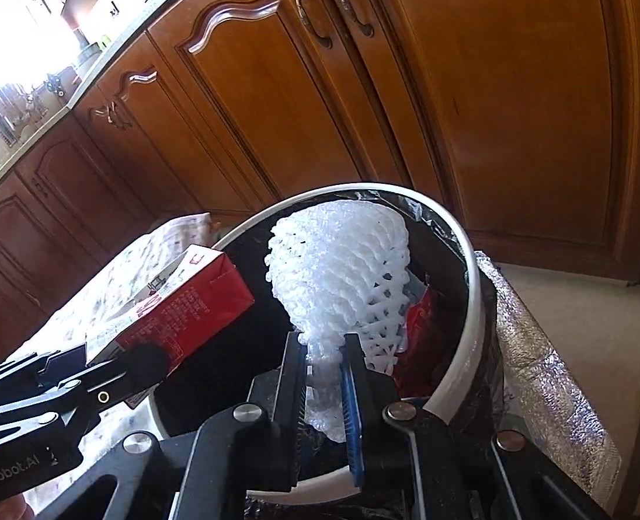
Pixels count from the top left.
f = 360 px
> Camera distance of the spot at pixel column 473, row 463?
It's 0.065 m away.
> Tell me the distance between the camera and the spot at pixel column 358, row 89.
Estimated at 0.523 m.
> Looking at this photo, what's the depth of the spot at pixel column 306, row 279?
Around 0.133 m.
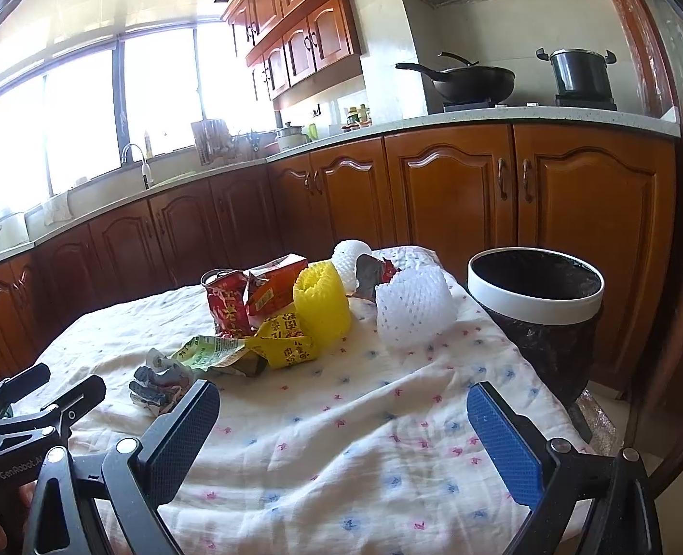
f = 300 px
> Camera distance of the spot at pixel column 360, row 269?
It's 0.367 m away.
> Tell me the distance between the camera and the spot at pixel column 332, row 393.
Estimated at 0.248 m.
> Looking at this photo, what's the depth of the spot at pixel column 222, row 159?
Around 1.802 m.
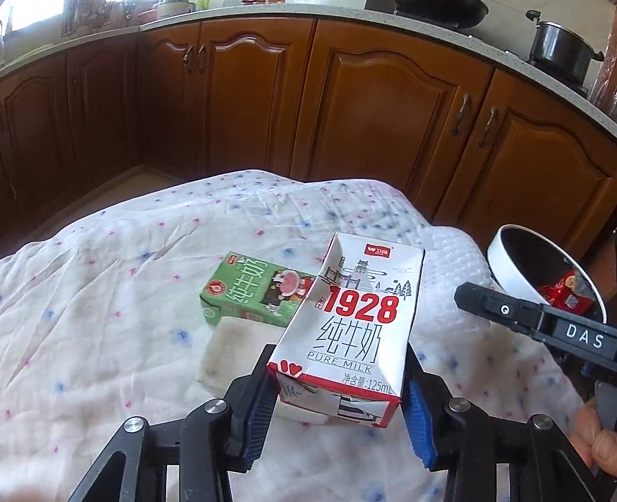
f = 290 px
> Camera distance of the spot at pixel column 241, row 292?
It's 0.194 m away.
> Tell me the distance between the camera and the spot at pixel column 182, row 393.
Estimated at 0.158 m.
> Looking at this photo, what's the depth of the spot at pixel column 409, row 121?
Around 0.640 m.
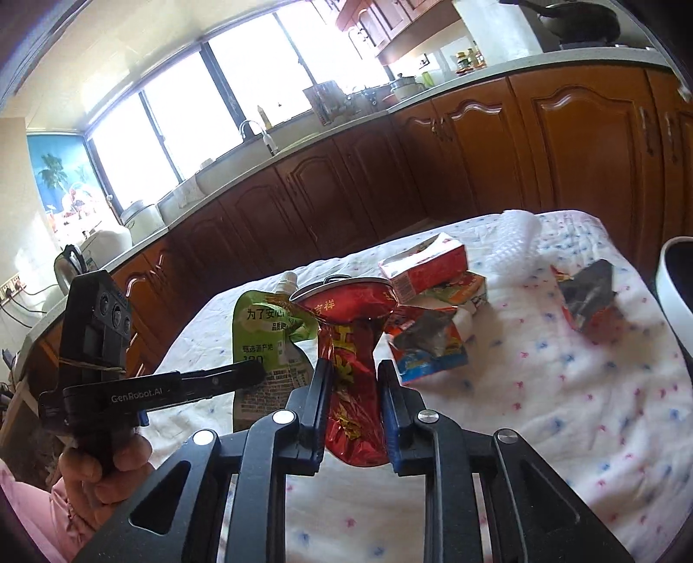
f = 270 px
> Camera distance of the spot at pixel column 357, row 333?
It's 0.113 m away.
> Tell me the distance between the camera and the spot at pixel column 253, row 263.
Estimated at 1.520 m.
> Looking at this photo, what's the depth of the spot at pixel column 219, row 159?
Around 1.629 m.
